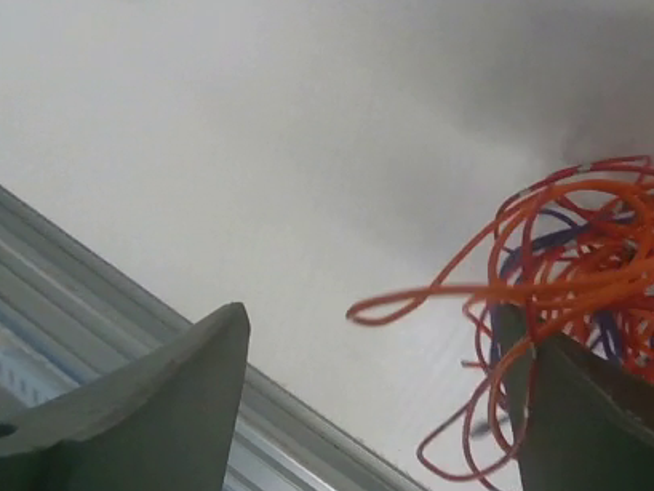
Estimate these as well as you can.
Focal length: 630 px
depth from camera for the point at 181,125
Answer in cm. 26.0
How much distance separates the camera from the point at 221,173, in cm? 26.0
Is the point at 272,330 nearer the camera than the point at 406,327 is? No.
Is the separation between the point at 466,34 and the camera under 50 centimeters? Yes.
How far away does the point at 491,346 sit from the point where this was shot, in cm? 23.1
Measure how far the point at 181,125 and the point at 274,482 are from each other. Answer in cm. 19.2
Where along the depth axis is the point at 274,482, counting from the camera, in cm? 33.3
